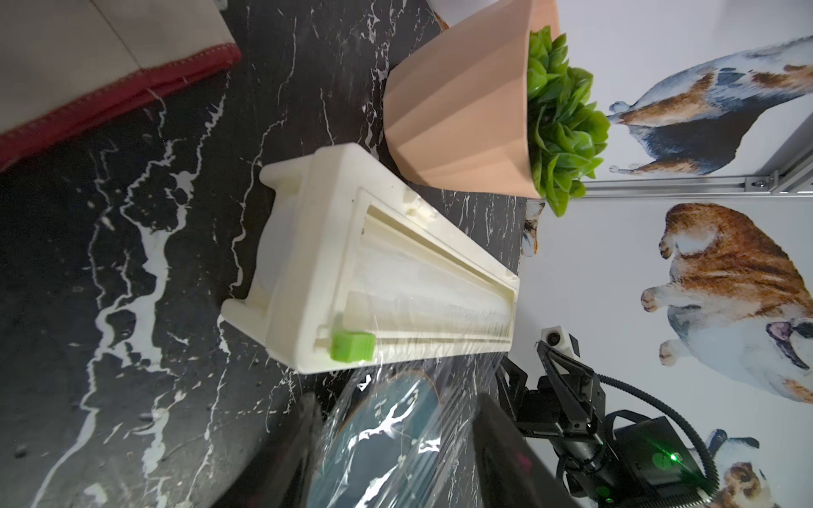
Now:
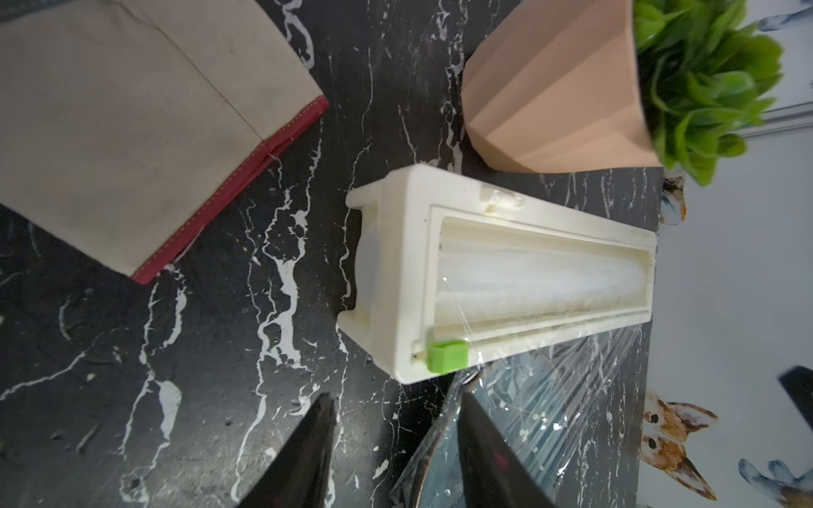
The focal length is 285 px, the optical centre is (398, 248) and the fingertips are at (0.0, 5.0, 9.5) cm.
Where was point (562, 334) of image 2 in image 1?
[448, 347]
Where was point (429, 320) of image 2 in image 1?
[339, 305]
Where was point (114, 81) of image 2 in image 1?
out of view
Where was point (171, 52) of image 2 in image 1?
out of view
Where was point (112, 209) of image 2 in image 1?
out of view
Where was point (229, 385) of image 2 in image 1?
[32, 397]
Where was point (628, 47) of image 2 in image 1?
[523, 90]
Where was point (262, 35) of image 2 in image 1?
out of view
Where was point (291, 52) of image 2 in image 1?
out of view
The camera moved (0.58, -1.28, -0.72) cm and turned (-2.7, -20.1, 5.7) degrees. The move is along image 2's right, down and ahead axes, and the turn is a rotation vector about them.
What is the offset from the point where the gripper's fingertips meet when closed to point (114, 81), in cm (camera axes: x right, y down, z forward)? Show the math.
Match in image 1: out of view, so can't triangulate
Estimated depth ≈ 11.7 cm
Right of the camera ≈ -11.7 cm
Down from the camera ≈ -6.5 cm
From the fingertips = (right, down, depth) − fingertips = (-11.7, -6.5, 11.7) − (0.0, 5.0, 9.5) = (-11.7, -11.5, 2.2) cm
Would closing now pinch that exact spot? no
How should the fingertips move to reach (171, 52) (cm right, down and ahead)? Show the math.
Match in image 1: out of view, so can't triangulate
Estimated depth ≈ 12.6 cm
Right of the camera ≈ -10.0 cm
Down from the camera ≈ -8.2 cm
From the fingertips = (right, down, depth) − fingertips = (-10.0, -8.2, 12.6) − (0.0, 5.0, 9.5) = (-10.0, -13.2, 3.1) cm
Would closing now pinch that exact spot? no
